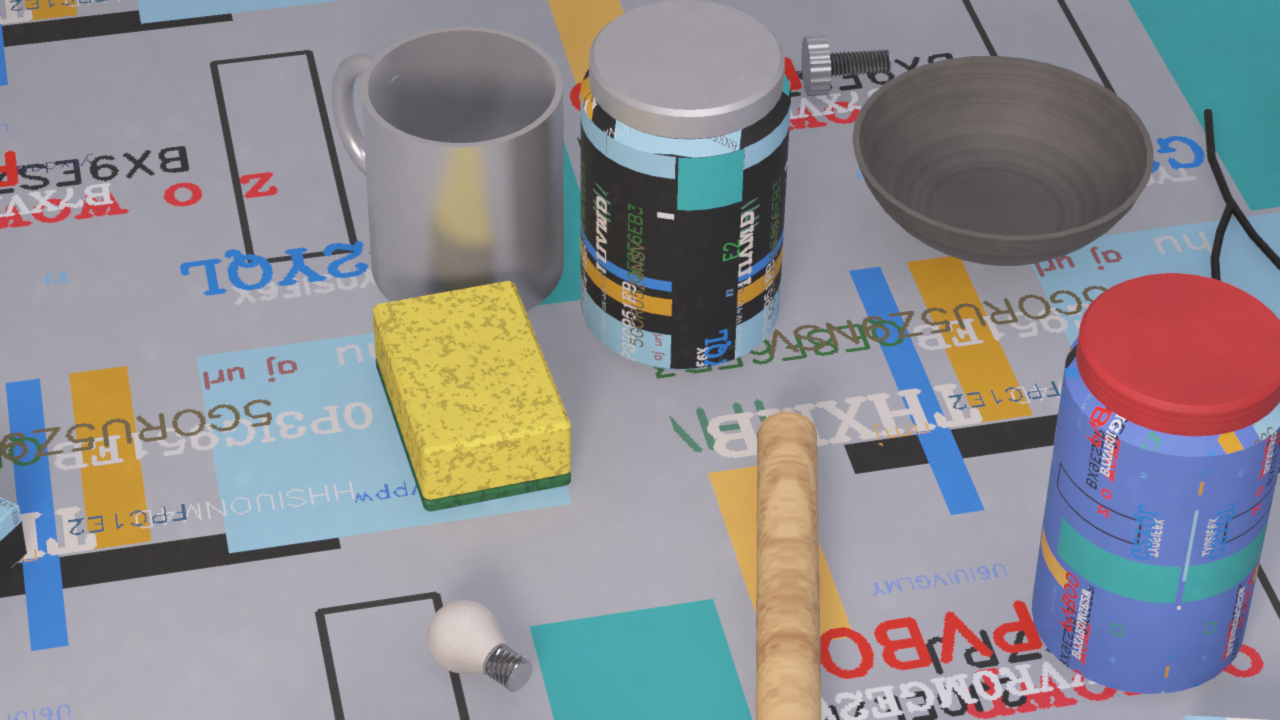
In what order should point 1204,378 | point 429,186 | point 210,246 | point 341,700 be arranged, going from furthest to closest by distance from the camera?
1. point 210,246
2. point 429,186
3. point 341,700
4. point 1204,378

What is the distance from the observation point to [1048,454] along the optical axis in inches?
50.77

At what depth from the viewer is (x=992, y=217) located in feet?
4.597

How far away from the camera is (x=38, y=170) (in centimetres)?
142.5

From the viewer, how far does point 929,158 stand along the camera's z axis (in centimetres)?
142.5

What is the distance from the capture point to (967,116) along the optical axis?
1433 millimetres

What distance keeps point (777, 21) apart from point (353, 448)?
0.365 m

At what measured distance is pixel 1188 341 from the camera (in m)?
1.113

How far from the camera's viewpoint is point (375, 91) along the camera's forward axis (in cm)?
133.0

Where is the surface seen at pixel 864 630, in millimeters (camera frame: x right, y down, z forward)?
(89, 107, 1212)

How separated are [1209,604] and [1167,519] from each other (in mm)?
53

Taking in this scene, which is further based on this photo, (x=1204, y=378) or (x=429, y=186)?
(x=429, y=186)

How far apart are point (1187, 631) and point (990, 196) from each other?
31.3 cm

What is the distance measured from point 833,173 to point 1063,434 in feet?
1.059

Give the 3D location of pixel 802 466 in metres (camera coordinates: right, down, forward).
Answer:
(0.066, 0.043, 1.247)

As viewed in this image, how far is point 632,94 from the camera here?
1239 millimetres

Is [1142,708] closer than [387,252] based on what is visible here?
Yes
